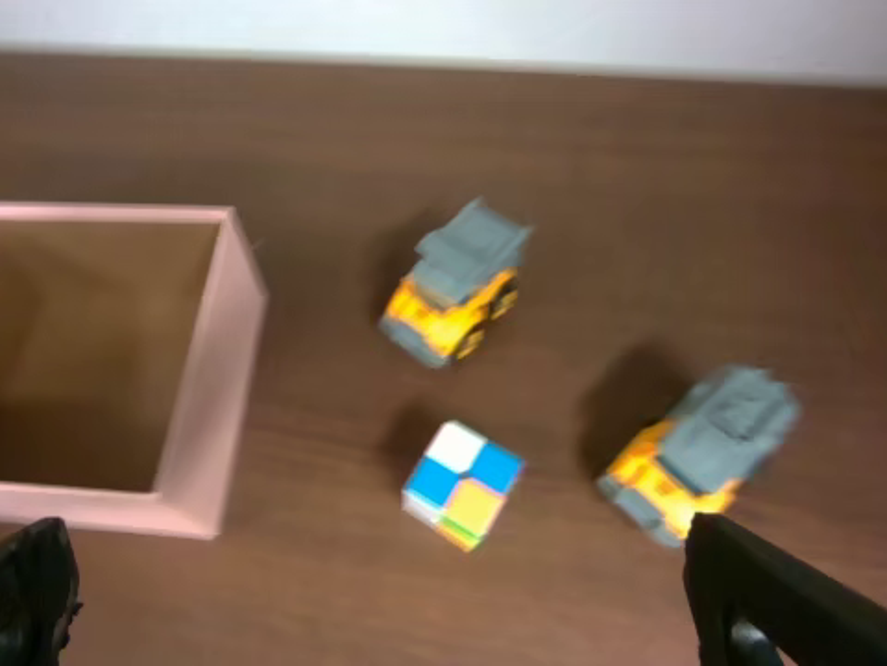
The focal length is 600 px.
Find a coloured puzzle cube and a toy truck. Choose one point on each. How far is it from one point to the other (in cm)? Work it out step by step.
Coloured puzzle cube: pixel (462, 481), depth ≈ 34.1 cm
Toy truck: pixel (457, 289), depth ≈ 38.6 cm
Difference across the image ≈ 11.2 cm
Depth difference = 38.6 - 34.1 = 4.5 cm
Straight-line distance = √(difference across the image² + depth difference²) = √(11.2² + 4.5²) = 12.1 cm
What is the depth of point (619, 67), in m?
0.576
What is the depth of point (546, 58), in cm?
58.2
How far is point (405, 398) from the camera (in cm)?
42.2
